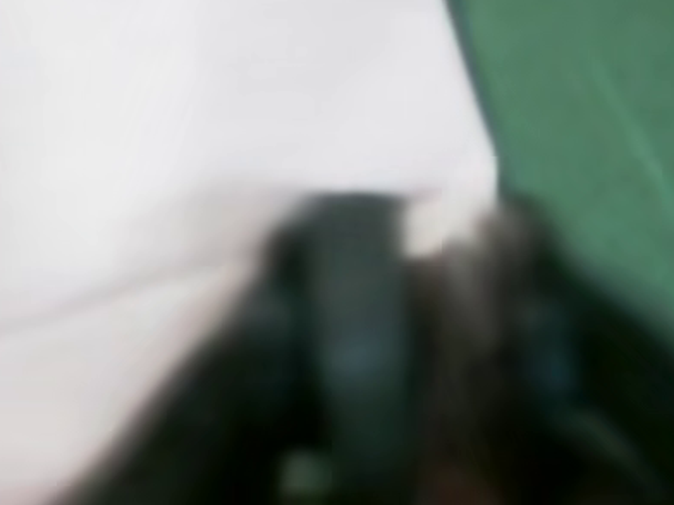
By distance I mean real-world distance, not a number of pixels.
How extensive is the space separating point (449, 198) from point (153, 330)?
0.039 metres

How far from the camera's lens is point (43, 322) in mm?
122

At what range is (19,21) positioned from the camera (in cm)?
13.1

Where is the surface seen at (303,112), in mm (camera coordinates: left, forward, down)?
(4, 118, -17)

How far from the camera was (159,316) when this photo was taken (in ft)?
0.387

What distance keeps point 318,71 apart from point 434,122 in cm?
1.6

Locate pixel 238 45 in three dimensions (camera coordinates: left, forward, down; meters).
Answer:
(0.012, 0.123, -0.026)

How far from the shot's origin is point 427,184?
4.42 inches

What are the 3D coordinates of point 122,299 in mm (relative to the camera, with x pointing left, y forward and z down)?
(26, 120, 6)

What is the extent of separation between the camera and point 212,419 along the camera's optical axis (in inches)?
3.23

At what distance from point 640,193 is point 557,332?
30 mm

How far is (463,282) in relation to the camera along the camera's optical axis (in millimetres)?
100

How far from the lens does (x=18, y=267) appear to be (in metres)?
0.124

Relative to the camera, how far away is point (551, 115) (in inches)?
4.54

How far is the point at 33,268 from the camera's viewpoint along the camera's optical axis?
0.406 ft

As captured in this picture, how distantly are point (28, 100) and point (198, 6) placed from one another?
2.5cm
